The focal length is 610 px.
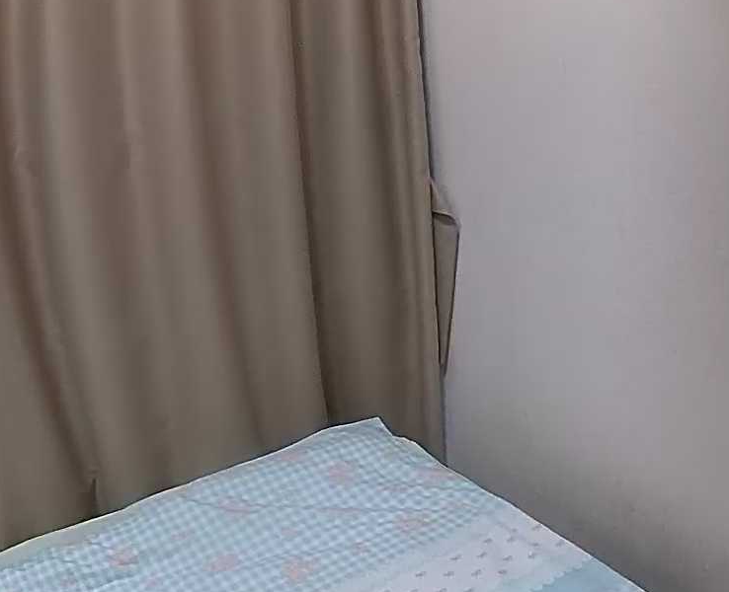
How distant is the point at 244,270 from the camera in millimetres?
1106

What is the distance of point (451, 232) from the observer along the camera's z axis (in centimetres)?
115.9

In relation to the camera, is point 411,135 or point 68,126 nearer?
point 68,126

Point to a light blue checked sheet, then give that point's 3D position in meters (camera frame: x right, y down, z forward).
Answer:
(250,590), at (-0.169, 0.409, 0.776)

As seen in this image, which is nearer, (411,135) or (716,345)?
(716,345)

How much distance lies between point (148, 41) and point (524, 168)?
660 mm

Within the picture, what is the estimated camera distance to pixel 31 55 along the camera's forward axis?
33.57 inches

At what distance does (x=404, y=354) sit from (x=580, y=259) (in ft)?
1.650

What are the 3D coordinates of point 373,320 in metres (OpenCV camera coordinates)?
(0.019, 0.050, 1.266)

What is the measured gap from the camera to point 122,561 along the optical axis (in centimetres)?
82.4

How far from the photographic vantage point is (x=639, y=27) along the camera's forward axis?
0.726 metres

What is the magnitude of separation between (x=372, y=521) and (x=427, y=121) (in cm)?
75.8

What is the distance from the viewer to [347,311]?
1.247 meters

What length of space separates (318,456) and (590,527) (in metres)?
0.504

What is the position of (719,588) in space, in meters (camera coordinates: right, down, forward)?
(0.538, 0.411, 0.718)

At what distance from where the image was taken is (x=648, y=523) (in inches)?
33.13

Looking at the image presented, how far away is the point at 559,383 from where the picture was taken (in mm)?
984

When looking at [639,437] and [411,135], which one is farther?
[411,135]
